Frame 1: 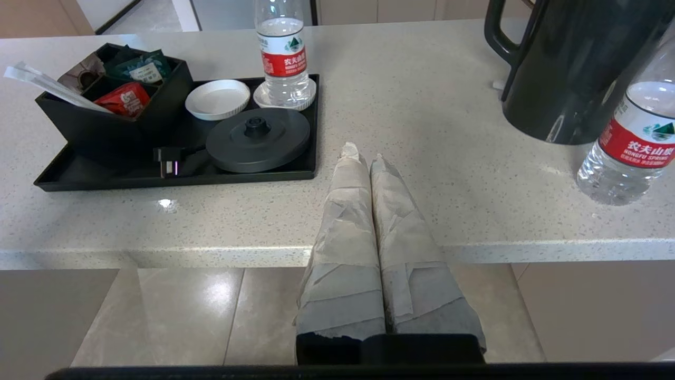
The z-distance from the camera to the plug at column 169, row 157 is 16 inches.
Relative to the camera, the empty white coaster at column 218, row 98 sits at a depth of 20 inches.
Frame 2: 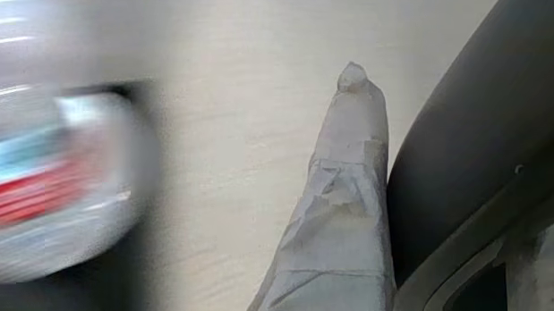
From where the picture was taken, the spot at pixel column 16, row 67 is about 13 inches away.
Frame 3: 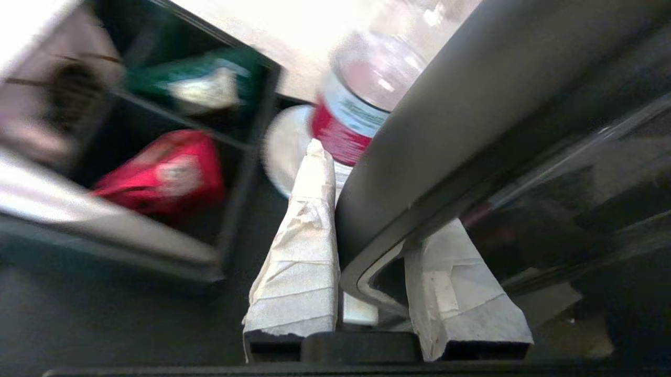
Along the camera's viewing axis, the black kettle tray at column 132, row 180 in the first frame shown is 15 inches out.
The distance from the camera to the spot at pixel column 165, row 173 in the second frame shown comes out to 12 inches.
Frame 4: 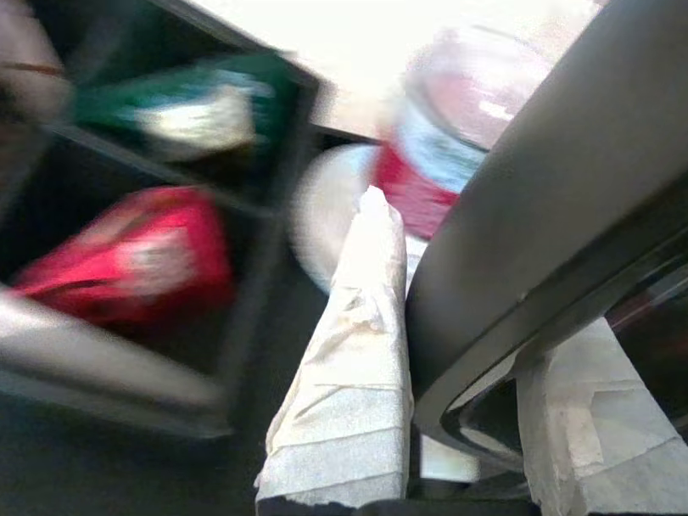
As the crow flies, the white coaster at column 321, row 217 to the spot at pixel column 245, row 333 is 3 inches.
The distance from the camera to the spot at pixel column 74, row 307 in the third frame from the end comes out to 10 inches.
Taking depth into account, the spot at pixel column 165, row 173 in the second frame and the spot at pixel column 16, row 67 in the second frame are 4 inches apart.
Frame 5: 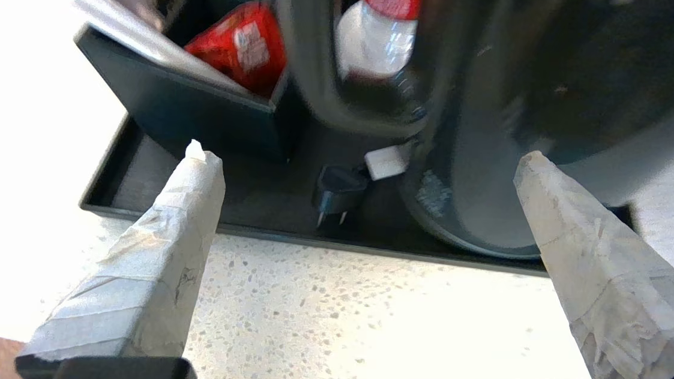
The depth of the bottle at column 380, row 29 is 11 inches.
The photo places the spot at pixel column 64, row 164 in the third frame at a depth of 6 inches.
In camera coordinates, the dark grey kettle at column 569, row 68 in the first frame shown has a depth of 15 inches.
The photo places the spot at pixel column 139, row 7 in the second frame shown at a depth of 14 inches.
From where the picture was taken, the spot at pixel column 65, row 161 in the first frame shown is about 17 inches away.
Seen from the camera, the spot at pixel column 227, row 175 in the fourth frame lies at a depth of 10 inches.
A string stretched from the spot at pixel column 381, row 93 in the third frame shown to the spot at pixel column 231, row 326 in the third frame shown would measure 7 inches.
